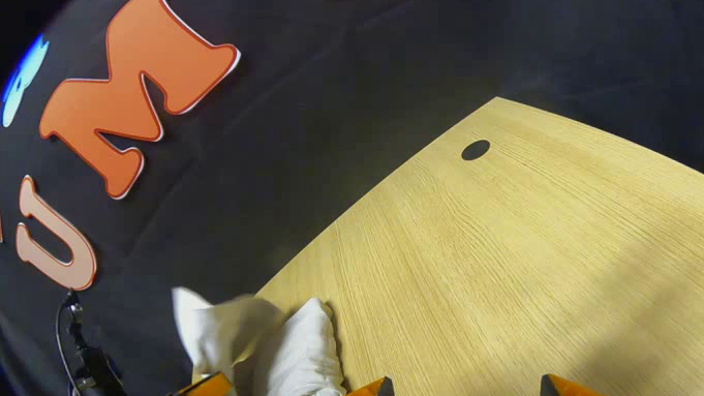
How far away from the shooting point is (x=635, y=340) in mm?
154

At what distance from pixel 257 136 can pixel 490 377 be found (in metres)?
0.519

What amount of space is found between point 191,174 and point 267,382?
400mm

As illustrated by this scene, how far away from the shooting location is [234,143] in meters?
0.544

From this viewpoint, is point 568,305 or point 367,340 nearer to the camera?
point 568,305

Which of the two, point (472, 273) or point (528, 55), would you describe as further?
point (528, 55)

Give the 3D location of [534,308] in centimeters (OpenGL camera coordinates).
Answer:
(16.0, -11.2, -24.7)

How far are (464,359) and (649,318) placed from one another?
0.574 ft

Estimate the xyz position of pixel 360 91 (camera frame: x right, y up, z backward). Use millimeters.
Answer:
(4, 209, -553)

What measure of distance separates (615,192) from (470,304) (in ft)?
0.677

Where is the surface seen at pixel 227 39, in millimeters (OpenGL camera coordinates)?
(-221, 286, -451)

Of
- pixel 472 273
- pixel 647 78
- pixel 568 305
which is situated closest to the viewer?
pixel 568 305

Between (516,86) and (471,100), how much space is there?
10.8cm

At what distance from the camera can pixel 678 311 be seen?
139 millimetres

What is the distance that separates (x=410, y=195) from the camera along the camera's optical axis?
53.7cm

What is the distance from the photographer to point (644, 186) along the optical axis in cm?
23.5

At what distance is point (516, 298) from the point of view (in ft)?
0.884

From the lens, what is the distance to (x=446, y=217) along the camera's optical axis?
433 millimetres

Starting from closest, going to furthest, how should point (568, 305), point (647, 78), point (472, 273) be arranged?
point (568, 305), point (472, 273), point (647, 78)

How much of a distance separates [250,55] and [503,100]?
0.470 m

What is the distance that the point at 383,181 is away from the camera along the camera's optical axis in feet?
2.131

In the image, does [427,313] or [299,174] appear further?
[299,174]

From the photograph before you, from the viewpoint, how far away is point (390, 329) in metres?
0.361
